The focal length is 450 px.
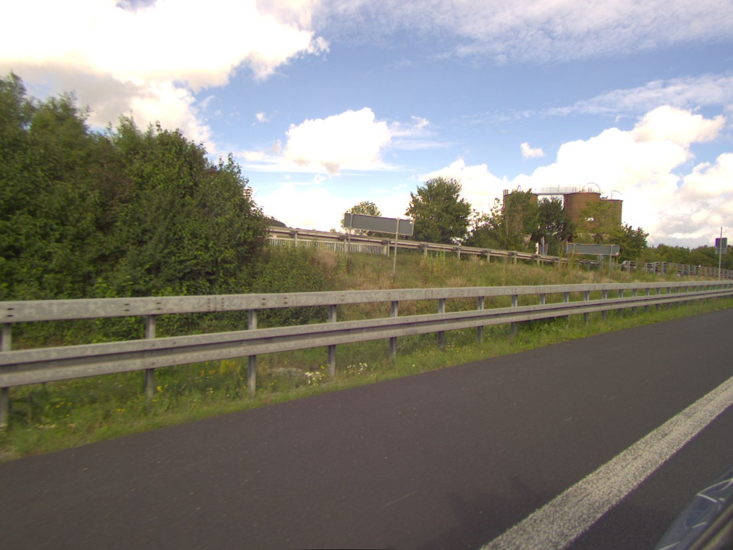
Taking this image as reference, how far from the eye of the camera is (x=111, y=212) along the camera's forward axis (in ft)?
26.9

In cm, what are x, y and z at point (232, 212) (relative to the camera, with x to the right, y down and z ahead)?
(-276, -123, 927)

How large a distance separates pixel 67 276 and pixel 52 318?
137 inches

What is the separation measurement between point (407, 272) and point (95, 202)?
1035cm

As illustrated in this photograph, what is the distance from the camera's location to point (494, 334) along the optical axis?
10716 mm

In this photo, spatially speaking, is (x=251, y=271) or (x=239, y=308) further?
(x=251, y=271)

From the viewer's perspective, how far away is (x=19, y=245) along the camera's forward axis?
6867mm

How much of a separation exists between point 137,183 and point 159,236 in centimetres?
135

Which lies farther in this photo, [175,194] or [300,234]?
[300,234]

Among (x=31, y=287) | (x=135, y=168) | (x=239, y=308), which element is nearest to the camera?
(x=239, y=308)

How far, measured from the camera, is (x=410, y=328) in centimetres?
749

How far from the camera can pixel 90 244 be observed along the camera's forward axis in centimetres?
774

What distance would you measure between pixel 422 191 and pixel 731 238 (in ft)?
83.3

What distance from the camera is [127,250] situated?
811 cm

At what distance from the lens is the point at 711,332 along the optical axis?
11.5 metres

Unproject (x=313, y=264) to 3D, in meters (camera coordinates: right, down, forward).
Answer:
(-1.47, -0.28, 12.35)

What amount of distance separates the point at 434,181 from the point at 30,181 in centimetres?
3721

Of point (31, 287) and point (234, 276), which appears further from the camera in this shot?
point (234, 276)

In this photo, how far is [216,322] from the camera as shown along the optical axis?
28.8ft

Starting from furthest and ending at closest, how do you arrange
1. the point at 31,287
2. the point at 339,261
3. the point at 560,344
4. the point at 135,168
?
the point at 339,261 > the point at 560,344 > the point at 135,168 > the point at 31,287

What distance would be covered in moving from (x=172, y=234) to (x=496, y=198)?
4574cm

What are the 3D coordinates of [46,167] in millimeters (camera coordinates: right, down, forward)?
(-5328, -1716, 7330)

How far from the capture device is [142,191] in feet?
28.4
